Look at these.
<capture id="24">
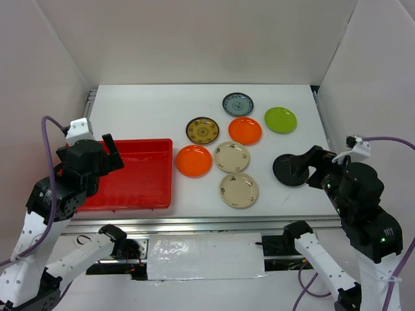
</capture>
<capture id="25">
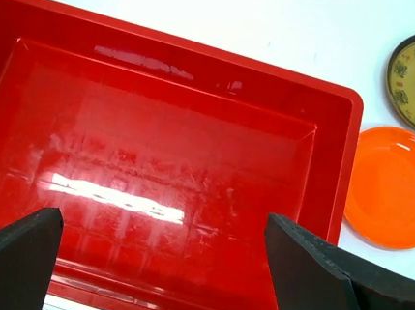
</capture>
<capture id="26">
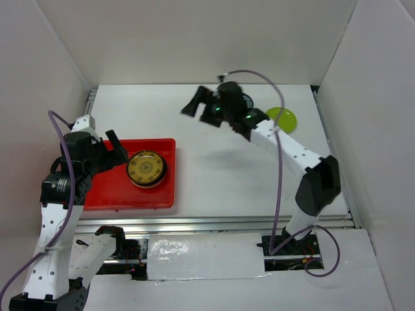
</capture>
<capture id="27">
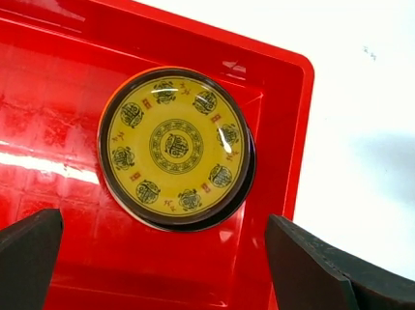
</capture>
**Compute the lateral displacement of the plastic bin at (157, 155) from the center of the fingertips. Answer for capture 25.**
0.7 inches left

